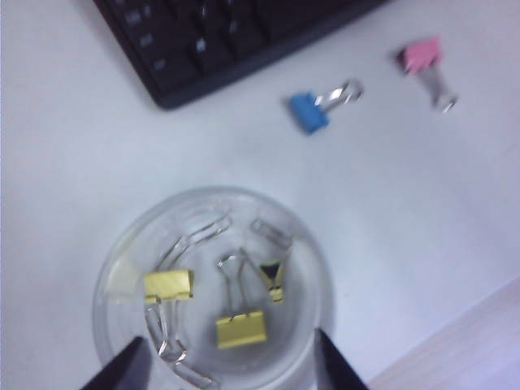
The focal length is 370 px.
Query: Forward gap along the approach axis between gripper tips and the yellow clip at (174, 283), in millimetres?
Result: 89 mm or so.
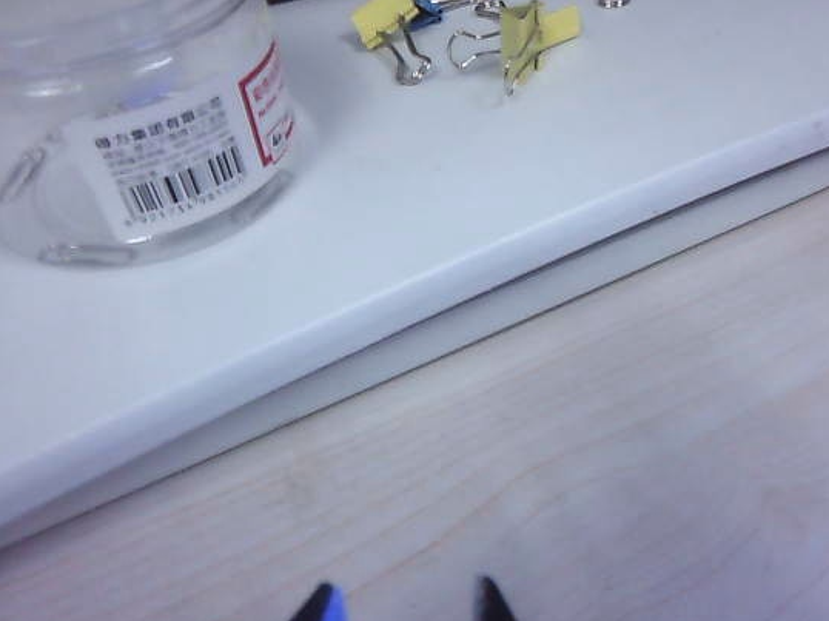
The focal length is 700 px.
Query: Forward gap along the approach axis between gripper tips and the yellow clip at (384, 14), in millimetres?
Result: 241 mm or so.
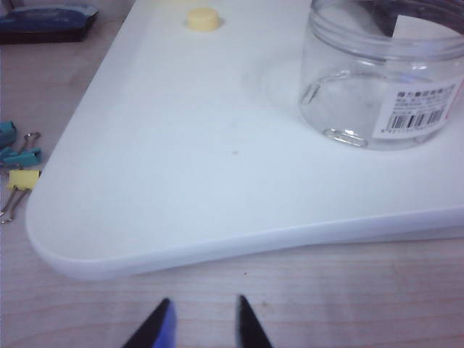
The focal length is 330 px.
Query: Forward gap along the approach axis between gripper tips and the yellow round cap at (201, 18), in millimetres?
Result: 303 mm or so.
